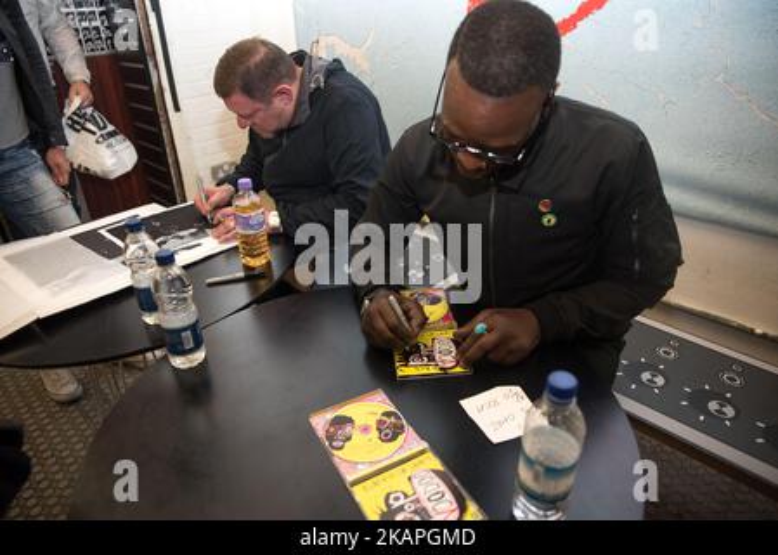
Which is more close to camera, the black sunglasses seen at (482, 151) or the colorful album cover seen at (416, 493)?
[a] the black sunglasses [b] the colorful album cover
[b] the colorful album cover
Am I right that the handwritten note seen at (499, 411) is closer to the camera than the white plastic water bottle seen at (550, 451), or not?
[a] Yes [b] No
[b] No
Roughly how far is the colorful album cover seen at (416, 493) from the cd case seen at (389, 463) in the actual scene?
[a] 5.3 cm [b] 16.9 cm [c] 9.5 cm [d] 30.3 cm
[a] 5.3 cm
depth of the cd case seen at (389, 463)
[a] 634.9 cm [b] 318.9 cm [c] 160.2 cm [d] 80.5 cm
[d] 80.5 cm
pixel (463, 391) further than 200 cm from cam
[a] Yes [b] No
[b] No
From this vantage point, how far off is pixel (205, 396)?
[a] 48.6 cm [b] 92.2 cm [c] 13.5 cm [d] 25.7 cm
[b] 92.2 cm
